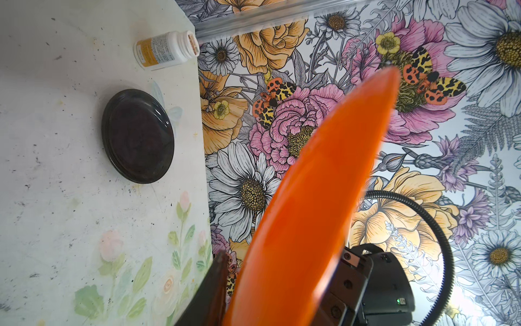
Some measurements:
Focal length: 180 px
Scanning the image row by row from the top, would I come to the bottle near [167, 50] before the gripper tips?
yes
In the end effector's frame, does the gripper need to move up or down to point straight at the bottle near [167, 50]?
up
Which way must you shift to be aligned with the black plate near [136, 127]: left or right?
left
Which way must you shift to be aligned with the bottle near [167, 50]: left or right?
left
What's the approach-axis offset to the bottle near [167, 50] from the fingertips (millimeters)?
301 millimeters
